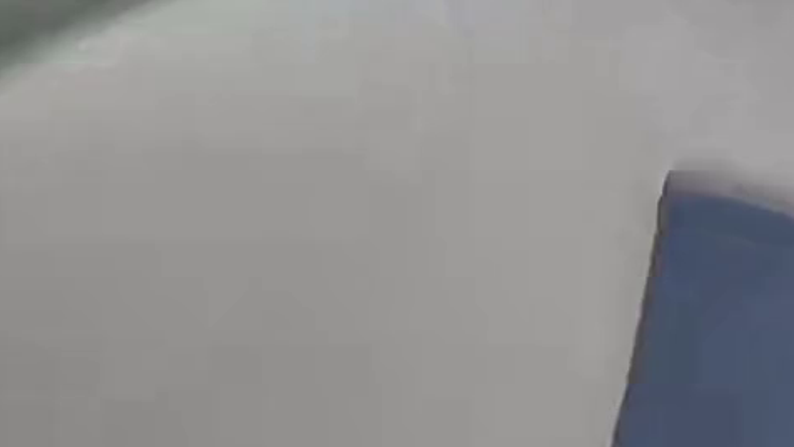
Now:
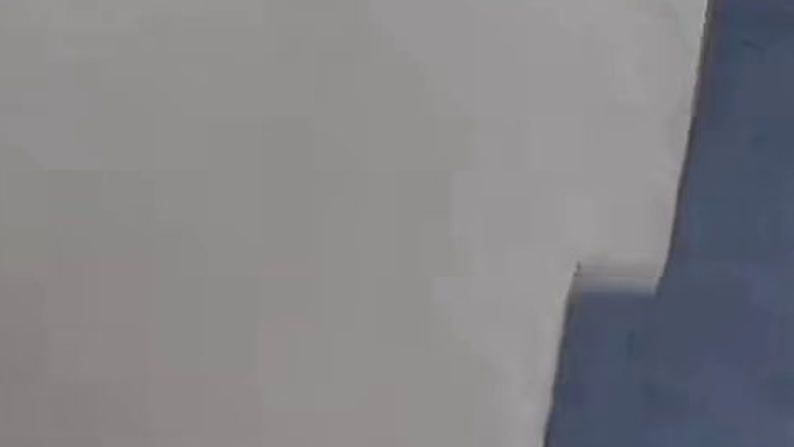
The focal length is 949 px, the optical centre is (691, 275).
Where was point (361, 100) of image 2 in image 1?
[280, 352]
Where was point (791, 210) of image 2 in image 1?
out of view
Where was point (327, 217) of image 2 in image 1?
out of view
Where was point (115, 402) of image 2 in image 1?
out of view
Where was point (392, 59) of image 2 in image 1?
[310, 316]
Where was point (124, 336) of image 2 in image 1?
out of view
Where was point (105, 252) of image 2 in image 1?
out of view
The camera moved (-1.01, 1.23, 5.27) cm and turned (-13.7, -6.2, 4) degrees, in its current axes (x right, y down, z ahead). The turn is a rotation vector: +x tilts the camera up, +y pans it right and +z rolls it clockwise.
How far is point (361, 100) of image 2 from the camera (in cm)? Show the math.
Same point in image 1: (280, 352)
Lens distortion: too large to triangulate
Depth ≈ 28.2 cm
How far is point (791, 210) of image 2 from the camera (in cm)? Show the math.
Same point in image 1: out of view, so can't triangulate
Depth ≈ 26.7 cm
